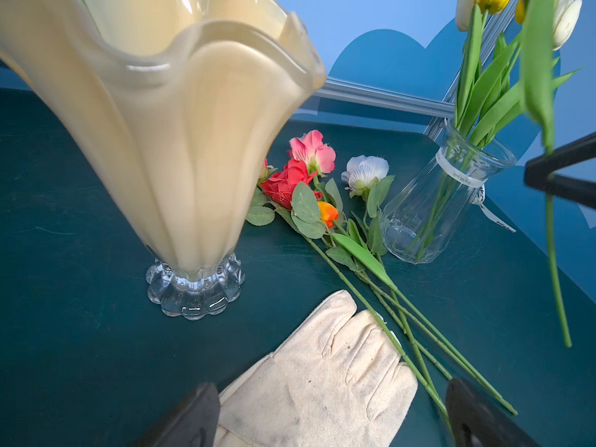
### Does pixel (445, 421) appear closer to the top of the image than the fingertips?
no

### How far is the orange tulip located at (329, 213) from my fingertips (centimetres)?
26.4 centimetres

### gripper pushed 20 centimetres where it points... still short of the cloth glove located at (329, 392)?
no

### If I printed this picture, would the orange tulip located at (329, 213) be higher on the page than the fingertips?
yes

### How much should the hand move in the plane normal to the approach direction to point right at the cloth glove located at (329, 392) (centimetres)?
left: 0.4 centimetres / down: 14.0 centimetres

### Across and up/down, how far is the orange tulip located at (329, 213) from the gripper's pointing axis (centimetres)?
left: 0.7 centimetres / down: 3.9 centimetres

